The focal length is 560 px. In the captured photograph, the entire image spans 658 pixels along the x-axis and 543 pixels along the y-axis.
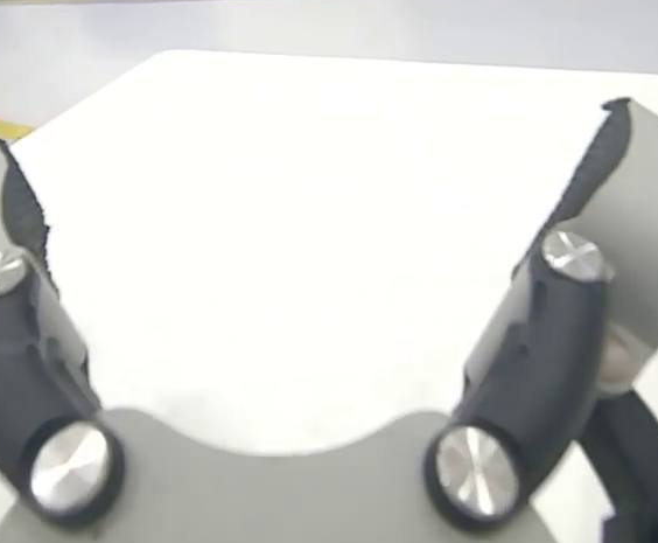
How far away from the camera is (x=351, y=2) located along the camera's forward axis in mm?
2118

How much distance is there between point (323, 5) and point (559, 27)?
1.011 metres

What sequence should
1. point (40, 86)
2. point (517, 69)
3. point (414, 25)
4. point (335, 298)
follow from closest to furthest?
1. point (335, 298)
2. point (517, 69)
3. point (414, 25)
4. point (40, 86)

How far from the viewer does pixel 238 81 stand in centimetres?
54.7

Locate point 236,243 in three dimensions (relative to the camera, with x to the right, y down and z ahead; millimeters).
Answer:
(-64, -24, 380)

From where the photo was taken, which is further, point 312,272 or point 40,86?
point 40,86

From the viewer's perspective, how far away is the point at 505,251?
1.079 feet

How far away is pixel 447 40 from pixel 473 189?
5.301 ft

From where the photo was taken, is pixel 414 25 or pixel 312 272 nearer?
pixel 312 272

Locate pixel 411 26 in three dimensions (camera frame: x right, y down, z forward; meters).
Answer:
(0.335, -0.942, 1.885)

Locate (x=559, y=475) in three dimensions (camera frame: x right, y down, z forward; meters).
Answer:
(0.093, 0.075, 0.254)

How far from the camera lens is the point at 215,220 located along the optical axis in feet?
1.321

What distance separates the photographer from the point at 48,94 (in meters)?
2.055

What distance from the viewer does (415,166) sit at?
0.393 meters

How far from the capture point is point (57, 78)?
2.126 metres

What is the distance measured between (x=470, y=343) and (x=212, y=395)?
13.8 cm

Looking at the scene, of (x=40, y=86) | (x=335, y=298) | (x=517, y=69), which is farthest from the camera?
(x=40, y=86)

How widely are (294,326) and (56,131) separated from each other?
0.414 m

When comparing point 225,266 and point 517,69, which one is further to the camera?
point 517,69

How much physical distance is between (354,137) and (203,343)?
0.677 feet

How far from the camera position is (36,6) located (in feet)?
9.642

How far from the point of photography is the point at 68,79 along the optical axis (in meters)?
2.106

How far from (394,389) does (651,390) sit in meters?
0.112
